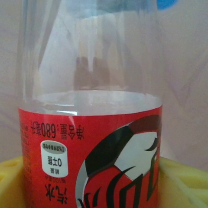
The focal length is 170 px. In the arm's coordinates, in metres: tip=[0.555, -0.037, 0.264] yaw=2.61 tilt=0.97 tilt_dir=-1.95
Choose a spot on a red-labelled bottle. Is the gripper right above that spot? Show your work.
Red-labelled bottle: at (90, 151)
Going straight down, the gripper lands at: (91, 164)
Offset right in the image ≈ 0.009 m
Offset up in the image ≈ -0.002 m
Image right, in the arm's axes = (cos(yaw), sin(yaw)) = (cos(2.61), sin(2.61)) = (-0.862, 0.507)
Image up, in the arm's axes = (-sin(yaw), cos(yaw)) = (-0.507, -0.862)
Move = offset right · image right + offset up · image up = 0.009 · (-0.862, 0.507) + (-0.002) · (-0.507, -0.862) = (-0.007, 0.006) m
New position = tip + move = (0.555, -0.037) + (-0.007, 0.006) = (0.548, -0.031) m
Length of the move = √((-0.007)² + 0.006²) = 0.009 m
Lined up (within 0.02 m)? 0.009 < 0.02, so yes
